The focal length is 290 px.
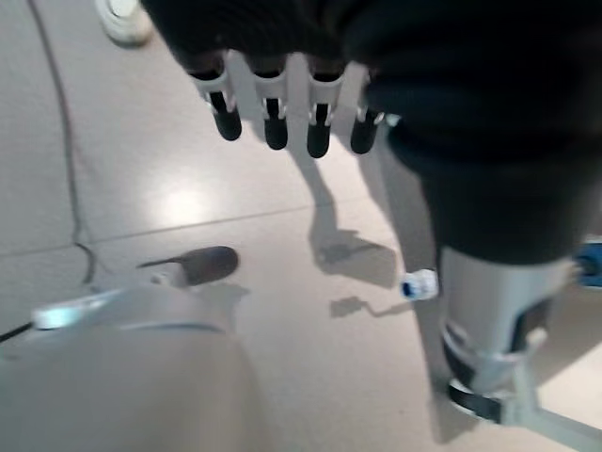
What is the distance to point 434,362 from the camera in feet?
2.528

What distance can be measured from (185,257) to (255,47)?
0.594m

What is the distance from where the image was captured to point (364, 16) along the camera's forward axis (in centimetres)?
7.5

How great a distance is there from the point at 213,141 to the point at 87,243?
334mm

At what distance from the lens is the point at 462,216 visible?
0.422ft

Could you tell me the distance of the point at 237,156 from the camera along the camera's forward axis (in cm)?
68.7

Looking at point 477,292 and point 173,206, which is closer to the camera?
point 477,292

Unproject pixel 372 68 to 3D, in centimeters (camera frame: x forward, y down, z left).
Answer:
(10.1, -5.9, -2.2)

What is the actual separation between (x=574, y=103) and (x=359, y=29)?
0.063 m

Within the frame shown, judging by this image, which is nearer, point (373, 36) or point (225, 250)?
point (373, 36)

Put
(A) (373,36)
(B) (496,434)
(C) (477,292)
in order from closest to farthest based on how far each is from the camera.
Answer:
(A) (373,36), (C) (477,292), (B) (496,434)

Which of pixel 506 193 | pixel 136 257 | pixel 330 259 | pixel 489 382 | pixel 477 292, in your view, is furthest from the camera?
pixel 330 259

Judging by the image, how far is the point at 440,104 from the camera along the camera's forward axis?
9.4 cm

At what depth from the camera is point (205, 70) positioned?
112 millimetres

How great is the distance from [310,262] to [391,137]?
1.908 ft

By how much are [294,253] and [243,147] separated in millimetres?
279

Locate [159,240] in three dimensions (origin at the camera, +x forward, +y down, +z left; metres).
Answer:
(0.617, -0.002, 0.308)

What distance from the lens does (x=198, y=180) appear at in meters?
0.659

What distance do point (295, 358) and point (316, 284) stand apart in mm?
169

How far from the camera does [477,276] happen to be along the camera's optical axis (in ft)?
0.506

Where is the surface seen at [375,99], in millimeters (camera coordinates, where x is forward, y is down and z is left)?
(112, -54, -26)

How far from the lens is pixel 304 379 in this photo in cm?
65.2

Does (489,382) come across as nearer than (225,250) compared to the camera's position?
Yes
